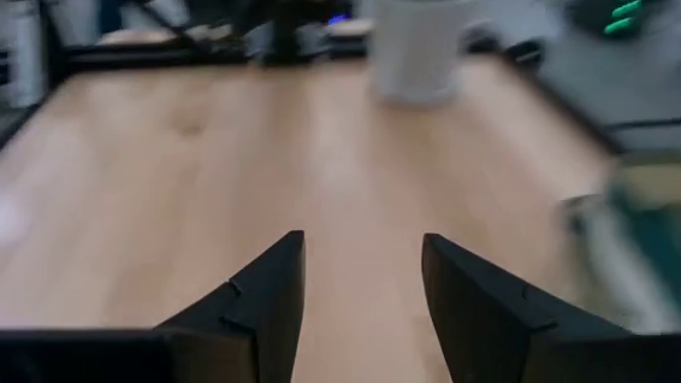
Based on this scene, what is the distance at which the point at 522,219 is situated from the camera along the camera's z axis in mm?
380

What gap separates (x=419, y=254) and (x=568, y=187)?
19.6 cm

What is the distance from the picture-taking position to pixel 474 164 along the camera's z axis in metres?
0.445

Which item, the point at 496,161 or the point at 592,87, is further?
the point at 592,87

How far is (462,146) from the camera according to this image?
47.1 cm

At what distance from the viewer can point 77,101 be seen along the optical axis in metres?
0.536

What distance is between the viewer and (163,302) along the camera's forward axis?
0.988 feet

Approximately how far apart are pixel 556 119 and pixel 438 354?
0.388 meters

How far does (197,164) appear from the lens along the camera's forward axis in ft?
1.423

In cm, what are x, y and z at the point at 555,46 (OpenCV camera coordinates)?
(155.5, -105.1, 283.3)

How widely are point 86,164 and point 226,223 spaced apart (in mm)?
198

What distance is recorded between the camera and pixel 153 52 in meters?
0.629

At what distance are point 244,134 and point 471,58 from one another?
0.421m

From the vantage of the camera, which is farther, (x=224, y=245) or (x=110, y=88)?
(x=110, y=88)

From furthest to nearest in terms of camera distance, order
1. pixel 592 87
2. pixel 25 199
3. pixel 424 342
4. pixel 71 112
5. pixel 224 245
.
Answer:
pixel 592 87 > pixel 71 112 > pixel 25 199 > pixel 224 245 > pixel 424 342

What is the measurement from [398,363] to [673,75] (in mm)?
3180

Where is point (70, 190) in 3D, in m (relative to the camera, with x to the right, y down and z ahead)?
(-0.280, -0.001, 0.396)

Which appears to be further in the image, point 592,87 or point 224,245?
point 592,87

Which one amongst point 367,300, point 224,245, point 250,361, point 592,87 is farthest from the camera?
point 592,87

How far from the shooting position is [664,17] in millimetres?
3069

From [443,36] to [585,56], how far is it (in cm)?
285.8

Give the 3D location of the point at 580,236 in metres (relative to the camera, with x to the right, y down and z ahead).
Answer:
(0.136, 0.026, 0.224)

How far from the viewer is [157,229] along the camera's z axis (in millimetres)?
358
